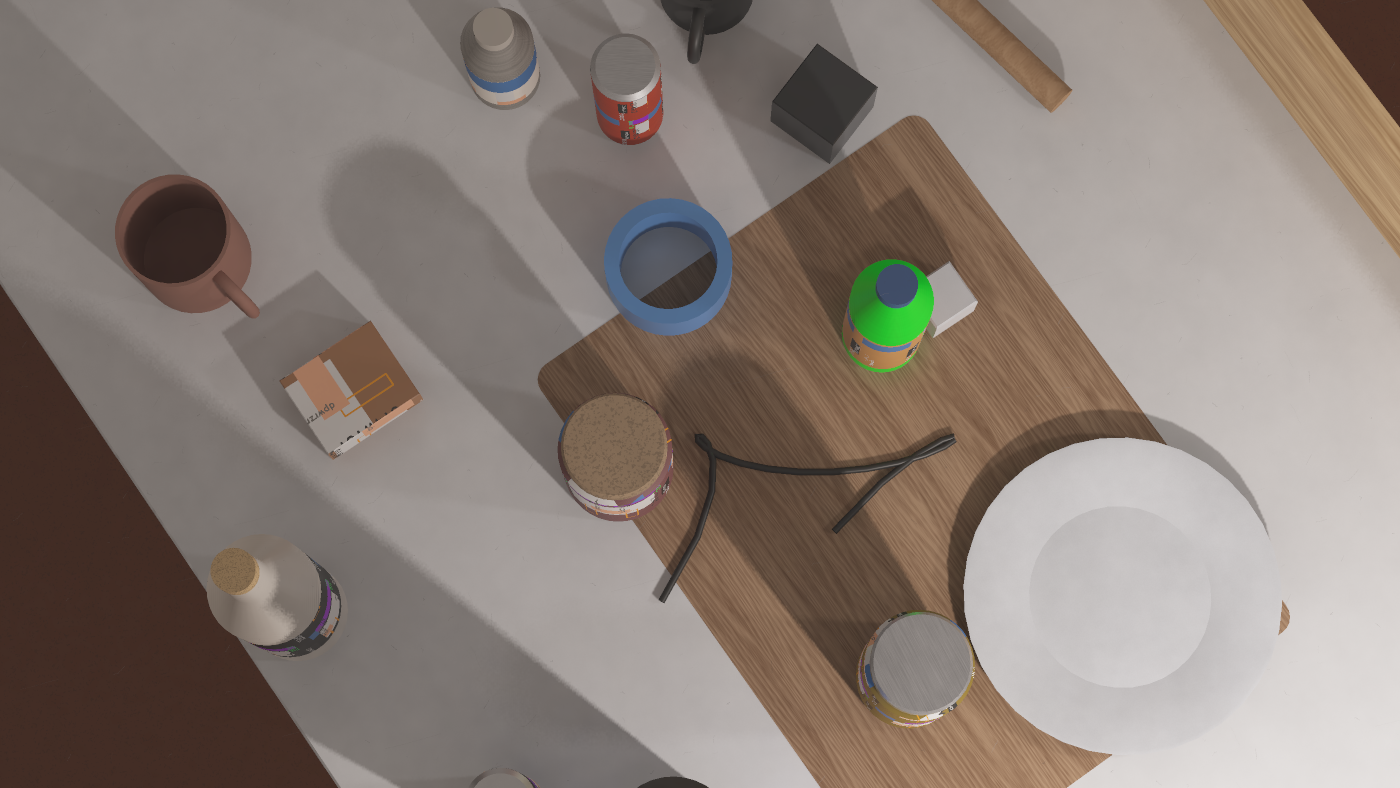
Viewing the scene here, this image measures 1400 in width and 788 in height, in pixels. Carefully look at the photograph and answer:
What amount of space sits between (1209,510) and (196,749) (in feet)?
4.228

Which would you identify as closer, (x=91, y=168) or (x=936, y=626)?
(x=936, y=626)

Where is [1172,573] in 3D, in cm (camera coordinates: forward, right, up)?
(213.1, 36.4, -13.8)

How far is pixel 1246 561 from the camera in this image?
2124 millimetres

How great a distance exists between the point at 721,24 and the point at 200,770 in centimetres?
118.1

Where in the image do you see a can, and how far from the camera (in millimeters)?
(627, 88), 2063 millimeters

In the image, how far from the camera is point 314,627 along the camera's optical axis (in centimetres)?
200.3

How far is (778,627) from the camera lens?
6.983ft

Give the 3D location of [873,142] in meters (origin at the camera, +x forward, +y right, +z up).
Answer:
(2.194, 0.138, 0.200)

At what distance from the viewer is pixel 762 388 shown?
2160 millimetres

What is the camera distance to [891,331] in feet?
6.646

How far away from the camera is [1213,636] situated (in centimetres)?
212.1

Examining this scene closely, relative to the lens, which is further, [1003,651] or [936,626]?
[1003,651]

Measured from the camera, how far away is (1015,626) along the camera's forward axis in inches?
83.44

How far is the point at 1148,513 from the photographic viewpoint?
213.9cm

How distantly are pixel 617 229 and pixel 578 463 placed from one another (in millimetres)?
207

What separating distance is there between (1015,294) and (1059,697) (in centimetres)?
31.7
